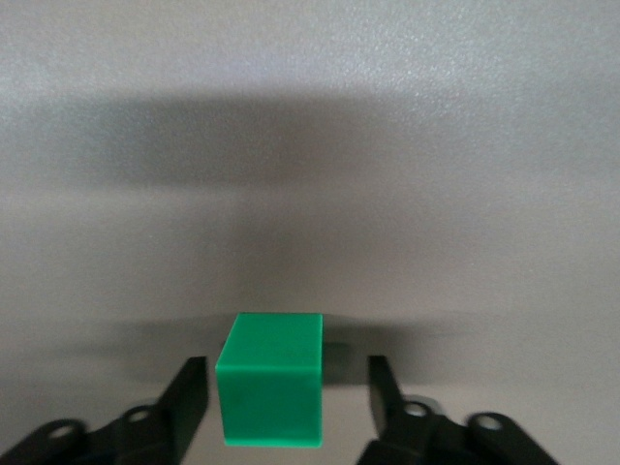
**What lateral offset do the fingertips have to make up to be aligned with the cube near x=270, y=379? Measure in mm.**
Probably 4 millimeters left.

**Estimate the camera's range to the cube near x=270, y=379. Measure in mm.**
That's 126 millimeters.

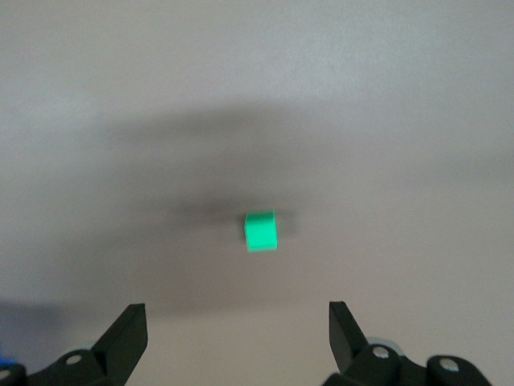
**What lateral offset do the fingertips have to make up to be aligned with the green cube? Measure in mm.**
Probably 16 millimeters right.

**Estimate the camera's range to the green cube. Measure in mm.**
That's 376 millimeters.

